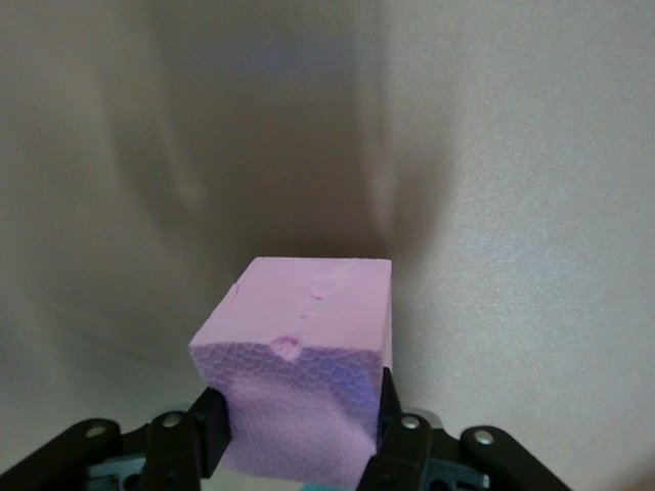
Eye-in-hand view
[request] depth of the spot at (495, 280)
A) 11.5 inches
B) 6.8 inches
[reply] B
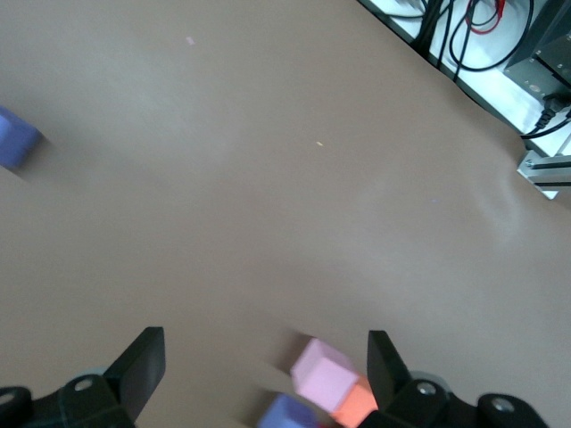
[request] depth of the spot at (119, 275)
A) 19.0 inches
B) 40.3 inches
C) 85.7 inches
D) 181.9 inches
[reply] A
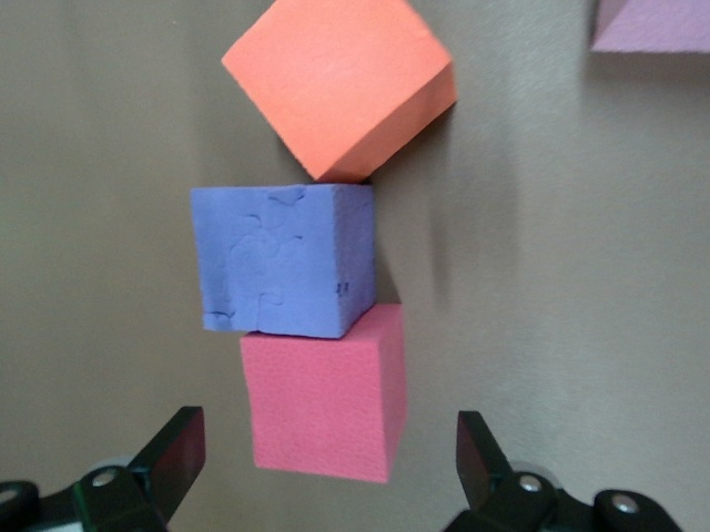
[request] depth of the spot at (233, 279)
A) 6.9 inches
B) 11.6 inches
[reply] A
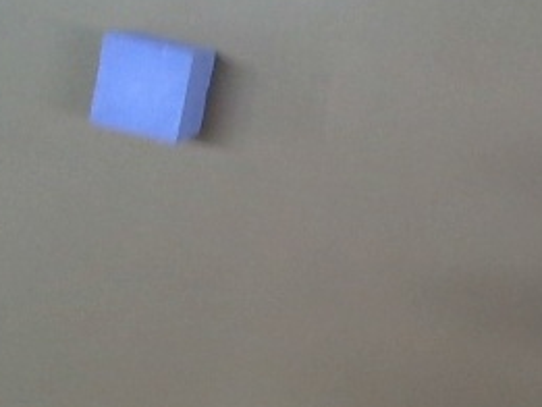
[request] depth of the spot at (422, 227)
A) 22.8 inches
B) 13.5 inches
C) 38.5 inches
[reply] A
